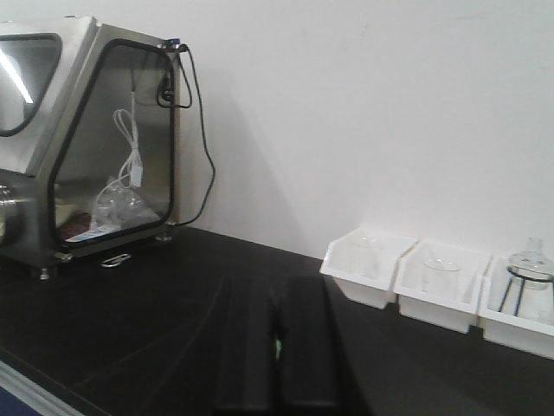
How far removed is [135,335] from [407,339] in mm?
491

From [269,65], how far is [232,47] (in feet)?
0.47

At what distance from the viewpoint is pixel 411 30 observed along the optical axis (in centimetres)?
100.9

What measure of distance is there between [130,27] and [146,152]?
0.57 metres

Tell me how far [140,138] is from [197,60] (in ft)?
1.16

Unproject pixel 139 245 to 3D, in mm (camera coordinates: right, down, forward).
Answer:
(-380, 144, 1212)

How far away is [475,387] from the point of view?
2.167ft

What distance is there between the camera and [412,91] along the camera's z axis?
40.30 inches

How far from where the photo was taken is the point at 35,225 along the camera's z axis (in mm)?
920

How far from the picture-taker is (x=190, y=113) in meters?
1.39

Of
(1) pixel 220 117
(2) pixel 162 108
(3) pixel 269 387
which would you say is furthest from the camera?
(1) pixel 220 117

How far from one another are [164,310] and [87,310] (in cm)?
14.5

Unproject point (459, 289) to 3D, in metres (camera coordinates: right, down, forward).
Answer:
(0.364, 0.187, 0.852)

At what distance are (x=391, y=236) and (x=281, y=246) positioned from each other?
337 millimetres

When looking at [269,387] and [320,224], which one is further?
[320,224]

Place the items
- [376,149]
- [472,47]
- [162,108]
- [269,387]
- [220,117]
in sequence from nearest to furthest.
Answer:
[269,387] → [472,47] → [376,149] → [162,108] → [220,117]

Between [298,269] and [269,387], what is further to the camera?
[298,269]

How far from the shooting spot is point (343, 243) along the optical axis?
101.1 cm

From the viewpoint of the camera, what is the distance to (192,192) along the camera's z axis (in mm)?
1431

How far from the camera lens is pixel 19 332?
745mm

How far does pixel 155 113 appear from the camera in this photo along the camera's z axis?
46.52 inches

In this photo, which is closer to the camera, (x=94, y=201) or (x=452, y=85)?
(x=452, y=85)

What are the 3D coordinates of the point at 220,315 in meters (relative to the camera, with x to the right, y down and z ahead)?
(-0.012, 0.028, 0.098)
